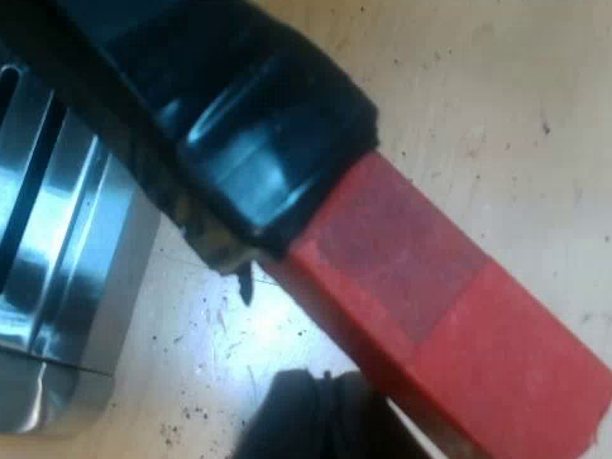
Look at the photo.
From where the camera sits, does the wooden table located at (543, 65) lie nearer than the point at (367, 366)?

no

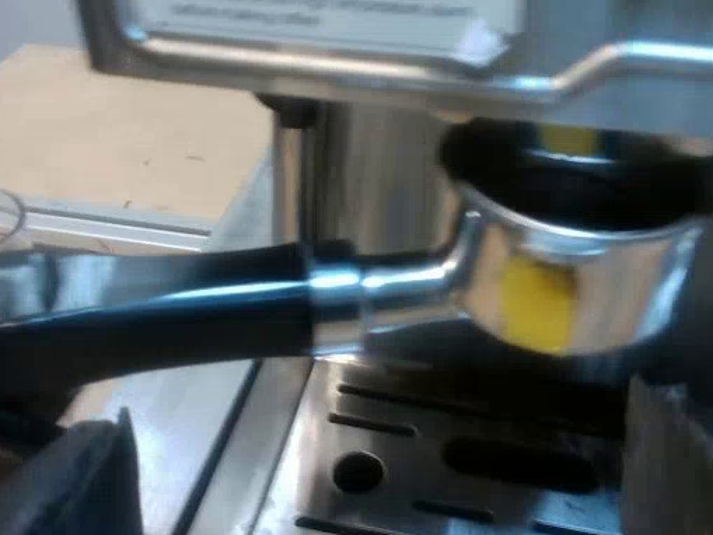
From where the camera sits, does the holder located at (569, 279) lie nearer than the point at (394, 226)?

yes

